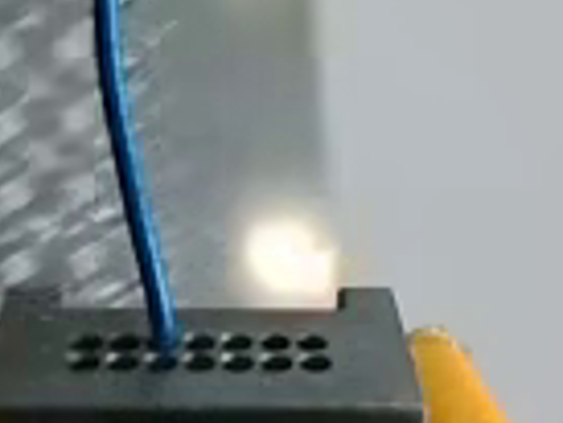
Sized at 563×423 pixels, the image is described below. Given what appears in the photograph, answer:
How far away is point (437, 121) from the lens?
0.384m

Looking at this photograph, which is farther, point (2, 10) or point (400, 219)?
point (400, 219)

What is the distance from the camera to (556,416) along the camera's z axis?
397 millimetres

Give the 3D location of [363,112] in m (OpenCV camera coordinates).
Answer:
(0.025, -0.030, 0.377)

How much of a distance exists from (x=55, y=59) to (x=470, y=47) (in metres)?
0.129

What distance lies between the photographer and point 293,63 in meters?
0.364

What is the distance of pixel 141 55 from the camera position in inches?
13.86

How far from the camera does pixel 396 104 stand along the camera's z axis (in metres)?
0.380

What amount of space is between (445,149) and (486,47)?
34 millimetres

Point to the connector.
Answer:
(191, 383)

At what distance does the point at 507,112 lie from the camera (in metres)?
0.391

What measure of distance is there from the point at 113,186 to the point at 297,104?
0.060 meters

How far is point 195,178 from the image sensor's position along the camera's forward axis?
35.6 centimetres

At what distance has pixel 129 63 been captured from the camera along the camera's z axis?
351 mm

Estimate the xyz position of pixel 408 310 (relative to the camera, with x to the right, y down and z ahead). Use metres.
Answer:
(0.039, 0.030, 0.381)

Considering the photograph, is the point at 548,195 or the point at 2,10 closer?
the point at 2,10

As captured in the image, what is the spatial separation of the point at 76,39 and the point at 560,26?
153 millimetres
